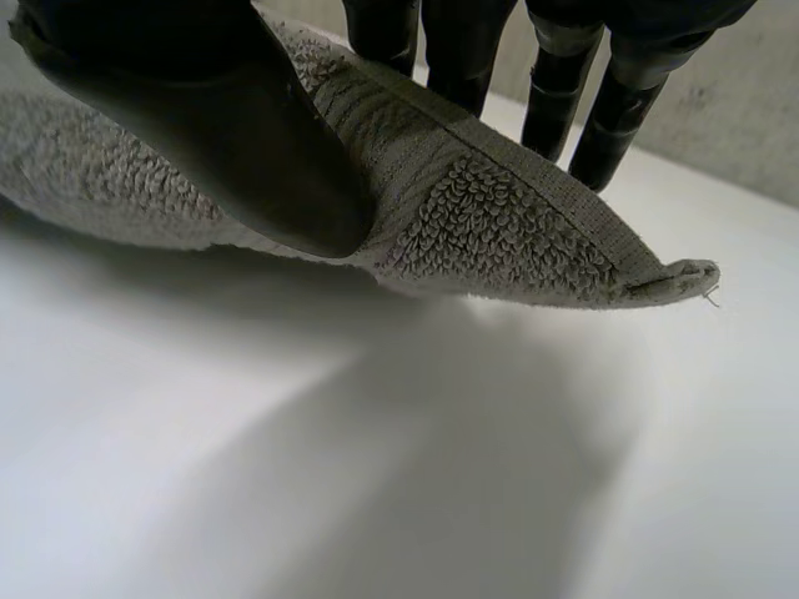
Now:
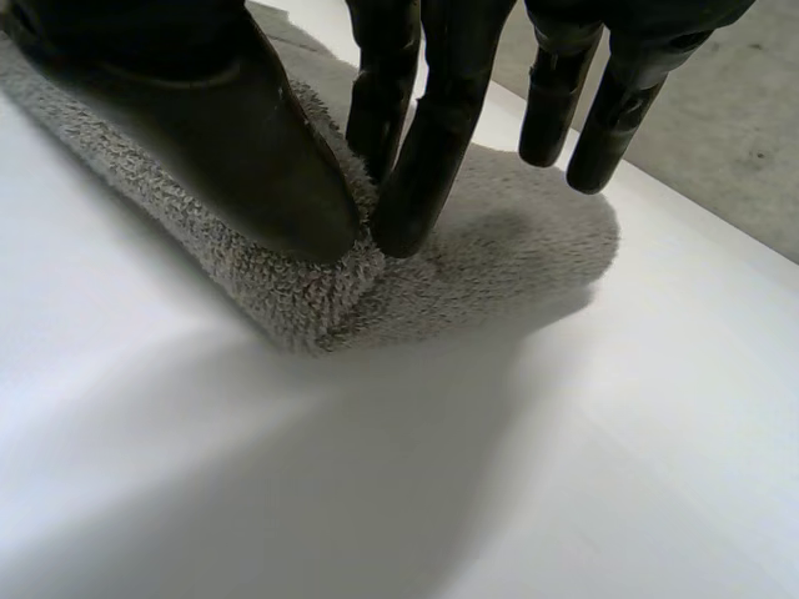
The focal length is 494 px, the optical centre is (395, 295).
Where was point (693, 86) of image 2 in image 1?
out of view
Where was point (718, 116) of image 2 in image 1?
out of view
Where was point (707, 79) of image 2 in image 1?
out of view
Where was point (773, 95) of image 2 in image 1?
out of view
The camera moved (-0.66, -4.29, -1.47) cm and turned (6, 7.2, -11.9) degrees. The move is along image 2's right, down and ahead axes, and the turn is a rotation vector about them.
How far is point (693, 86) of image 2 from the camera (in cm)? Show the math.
In image 1: out of view, so can't triangulate
Depth by eye ≈ 55.9 cm
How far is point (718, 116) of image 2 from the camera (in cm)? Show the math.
In image 1: out of view, so can't triangulate
Depth by eye ≈ 54.9 cm
